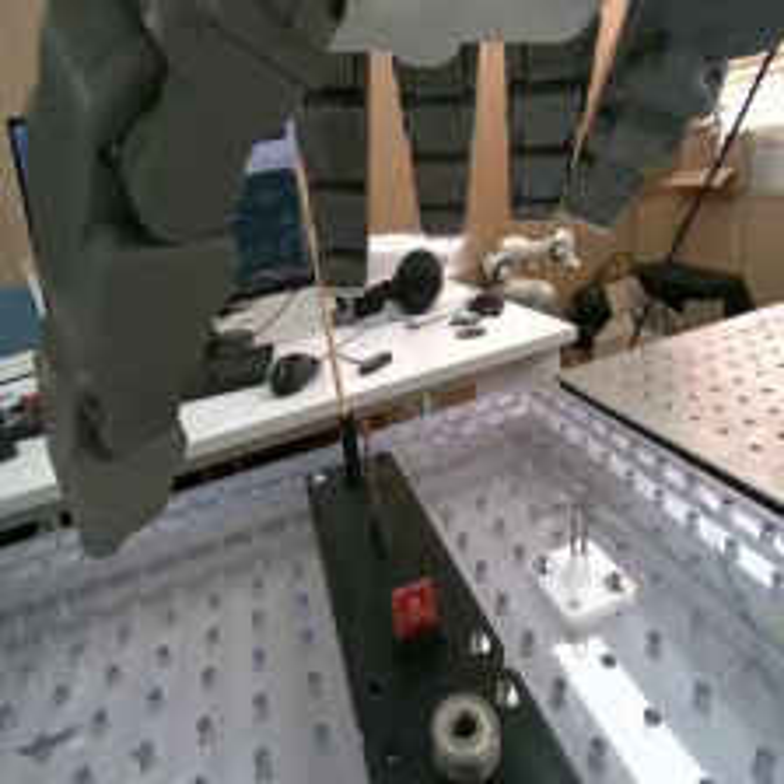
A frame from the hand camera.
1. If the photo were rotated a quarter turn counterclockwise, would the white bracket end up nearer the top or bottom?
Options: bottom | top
top
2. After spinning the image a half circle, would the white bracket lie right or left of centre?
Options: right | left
left
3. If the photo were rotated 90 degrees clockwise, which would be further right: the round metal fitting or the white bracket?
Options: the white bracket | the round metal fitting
the white bracket
